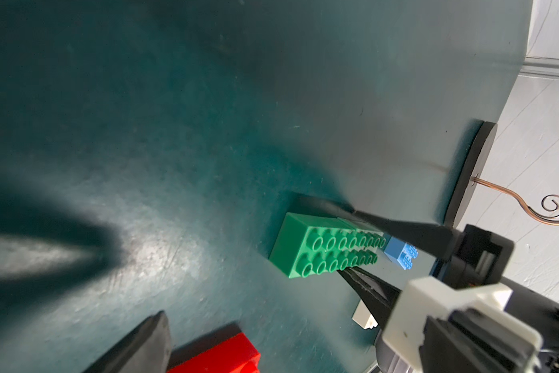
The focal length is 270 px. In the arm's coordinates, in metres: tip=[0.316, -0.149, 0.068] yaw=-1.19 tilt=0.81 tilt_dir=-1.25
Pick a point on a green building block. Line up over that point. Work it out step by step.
Green building block: at (320, 244)
Where the gripper would land: (212, 253)
Offset right in the picture ≈ 0.055 m
Offset up in the picture ≈ -0.016 m, after correcting for the viewing angle (in raw pixels, the point is above the landing spot)
Picture right, in the arm's axes = (cos(yaw), sin(yaw)) = (cos(-1.19), sin(-1.19)) = (0.372, -0.928)
Picture up, in the arm's axes = (-sin(yaw), cos(yaw)) = (0.928, 0.372)
Move = offset right × picture right + offset up × picture up = 0.055 × (0.372, -0.928) + (-0.016) × (0.928, 0.372) = (0.006, -0.057) m
Target = tip + move = (0.316, -0.149) + (0.006, -0.057) = (0.322, -0.206) m
Distance to move = √(0.006² + (-0.057)²) = 0.057 m
Already lined up (within 0.02 m)? 0.057 ≥ 0.02, so no
